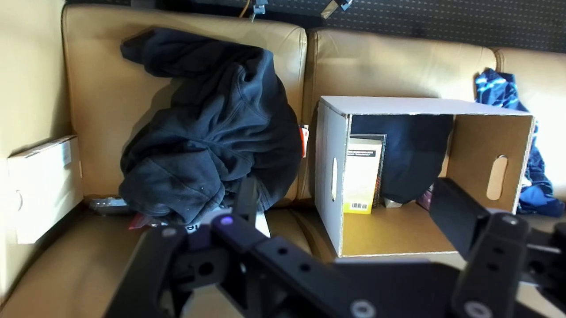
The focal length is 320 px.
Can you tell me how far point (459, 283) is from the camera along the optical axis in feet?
0.26

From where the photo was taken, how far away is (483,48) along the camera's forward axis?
95.8cm

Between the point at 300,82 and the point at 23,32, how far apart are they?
1.926 ft

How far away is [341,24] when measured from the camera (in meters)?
0.96

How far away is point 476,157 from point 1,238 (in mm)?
1027

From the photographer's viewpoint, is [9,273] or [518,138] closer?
[9,273]

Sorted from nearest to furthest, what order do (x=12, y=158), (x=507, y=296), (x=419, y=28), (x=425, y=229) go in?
1. (x=507, y=296)
2. (x=12, y=158)
3. (x=425, y=229)
4. (x=419, y=28)

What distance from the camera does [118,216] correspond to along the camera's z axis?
0.79m

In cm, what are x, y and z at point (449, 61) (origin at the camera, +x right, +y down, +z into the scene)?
(46.8, -28.0, 92.5)

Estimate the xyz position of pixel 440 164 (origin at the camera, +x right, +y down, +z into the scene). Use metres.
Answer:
(0.436, 0.015, 0.910)

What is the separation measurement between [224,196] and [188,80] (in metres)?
0.27

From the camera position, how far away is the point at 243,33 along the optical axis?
0.81 m

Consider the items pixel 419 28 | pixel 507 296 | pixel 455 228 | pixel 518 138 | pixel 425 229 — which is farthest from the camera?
pixel 419 28

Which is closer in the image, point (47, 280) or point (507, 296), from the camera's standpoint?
point (507, 296)

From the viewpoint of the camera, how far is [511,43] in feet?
3.53

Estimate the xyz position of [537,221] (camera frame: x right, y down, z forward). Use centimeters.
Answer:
(78.4, 19.4, 100.8)

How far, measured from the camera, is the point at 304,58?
0.86m

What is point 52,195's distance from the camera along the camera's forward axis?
63.9 centimetres

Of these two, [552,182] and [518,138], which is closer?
[518,138]

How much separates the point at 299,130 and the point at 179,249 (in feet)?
2.13

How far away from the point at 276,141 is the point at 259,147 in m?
0.04

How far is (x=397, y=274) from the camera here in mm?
92

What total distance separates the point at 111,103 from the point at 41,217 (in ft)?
0.94
